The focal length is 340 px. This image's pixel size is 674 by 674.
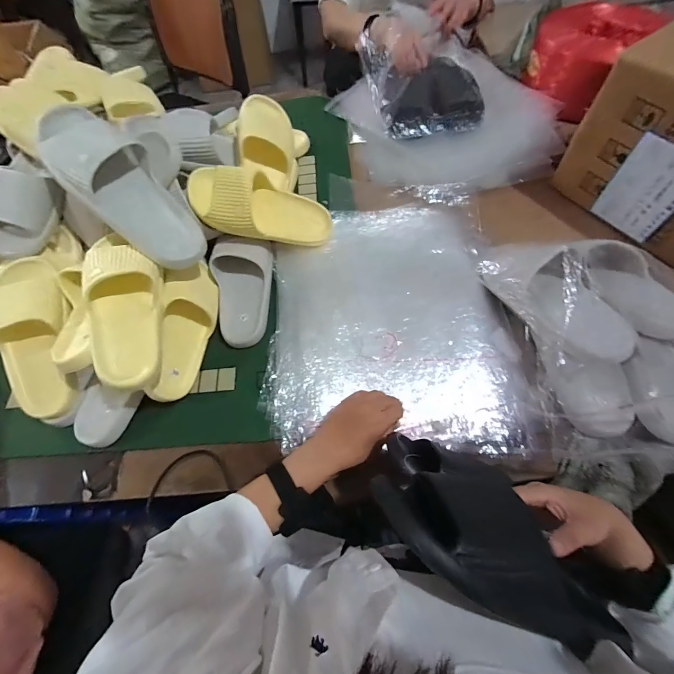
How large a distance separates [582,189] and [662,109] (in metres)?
0.165

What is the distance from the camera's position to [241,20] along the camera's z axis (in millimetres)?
1718

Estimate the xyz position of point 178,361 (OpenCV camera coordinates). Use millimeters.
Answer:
(-253, 39, 547)

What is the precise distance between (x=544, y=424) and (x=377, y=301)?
31.0 cm

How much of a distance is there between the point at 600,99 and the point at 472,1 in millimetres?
499

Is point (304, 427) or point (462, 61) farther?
point (462, 61)

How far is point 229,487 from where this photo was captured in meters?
0.505

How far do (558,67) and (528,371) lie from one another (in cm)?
68.6

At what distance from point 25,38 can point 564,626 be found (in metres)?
2.698

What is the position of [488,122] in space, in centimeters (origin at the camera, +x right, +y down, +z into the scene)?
(31.3, -44.3, 70.7)

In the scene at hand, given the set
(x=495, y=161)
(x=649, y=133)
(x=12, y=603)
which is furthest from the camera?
(x=495, y=161)

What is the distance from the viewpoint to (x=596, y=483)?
46.9cm

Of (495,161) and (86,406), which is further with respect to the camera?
(495,161)

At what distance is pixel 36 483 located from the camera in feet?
1.713

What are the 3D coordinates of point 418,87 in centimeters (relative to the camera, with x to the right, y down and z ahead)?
(16.9, -51.9, 71.2)

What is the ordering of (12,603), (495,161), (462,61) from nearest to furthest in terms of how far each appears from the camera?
1. (12,603)
2. (495,161)
3. (462,61)

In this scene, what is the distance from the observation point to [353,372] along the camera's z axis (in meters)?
0.525

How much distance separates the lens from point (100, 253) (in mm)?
493

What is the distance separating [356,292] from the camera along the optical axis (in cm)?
58.1

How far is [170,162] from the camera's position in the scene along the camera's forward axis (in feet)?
1.771

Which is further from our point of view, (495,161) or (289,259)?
(495,161)

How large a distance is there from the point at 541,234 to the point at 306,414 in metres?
0.588

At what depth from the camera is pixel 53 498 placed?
511 millimetres
